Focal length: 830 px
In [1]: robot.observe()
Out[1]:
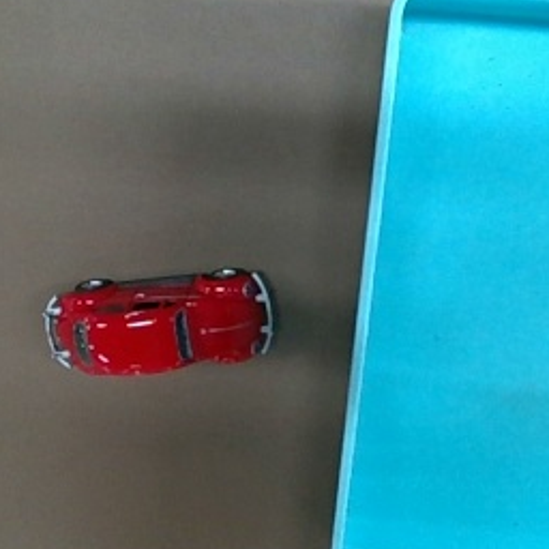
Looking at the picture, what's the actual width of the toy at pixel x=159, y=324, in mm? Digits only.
46
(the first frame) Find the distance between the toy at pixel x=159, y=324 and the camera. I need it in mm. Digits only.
400
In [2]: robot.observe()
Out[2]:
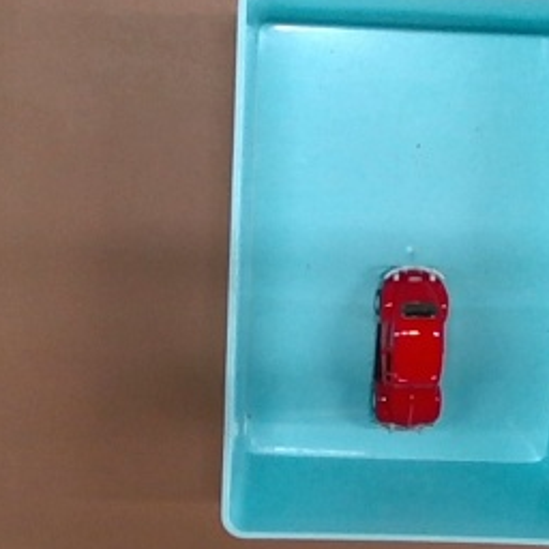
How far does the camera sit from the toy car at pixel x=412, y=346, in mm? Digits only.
505
